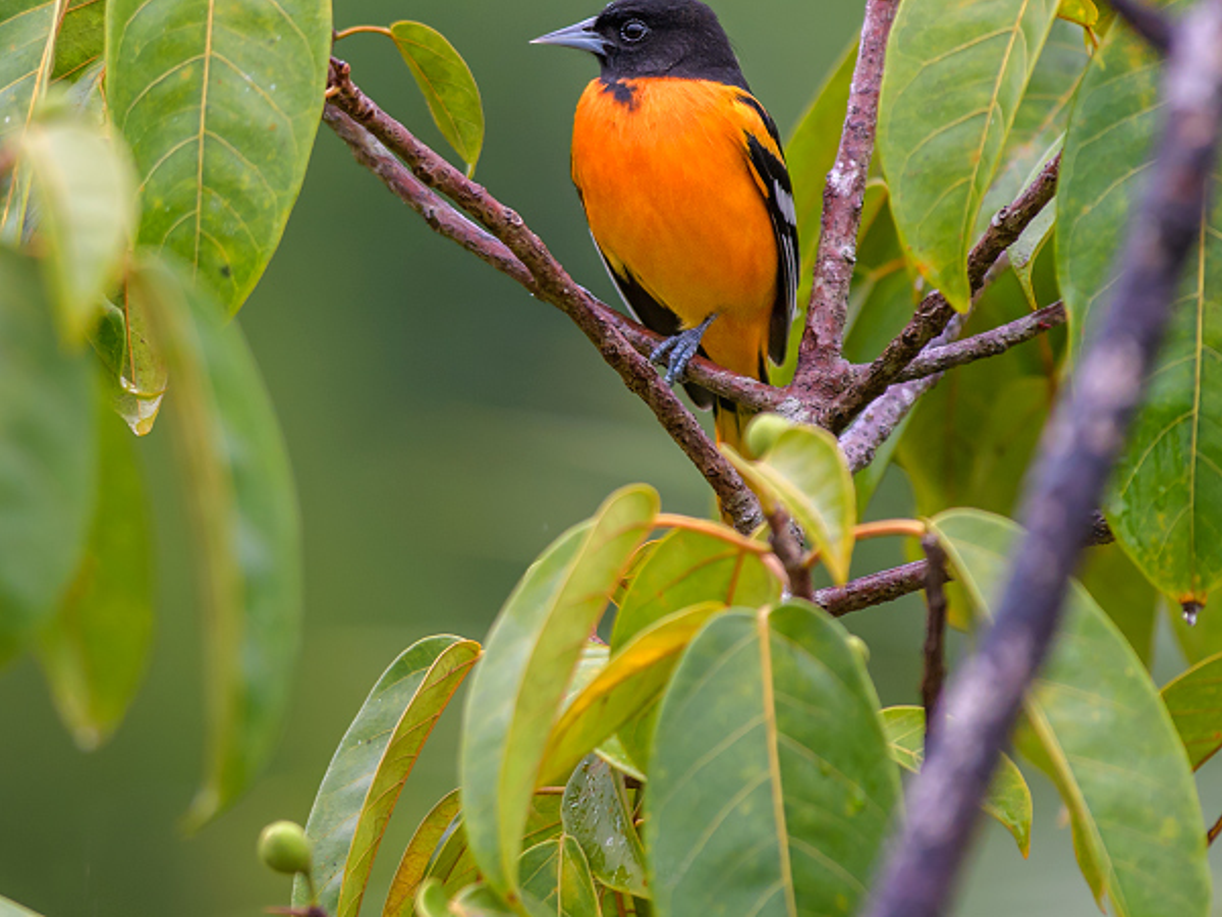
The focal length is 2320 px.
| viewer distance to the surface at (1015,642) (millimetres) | 362 |
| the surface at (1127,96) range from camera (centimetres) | 46.9 |
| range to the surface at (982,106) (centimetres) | 48.2 |
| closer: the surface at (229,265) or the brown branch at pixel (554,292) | surface at (229,265) |
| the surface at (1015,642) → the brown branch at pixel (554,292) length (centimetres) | 20.5 |
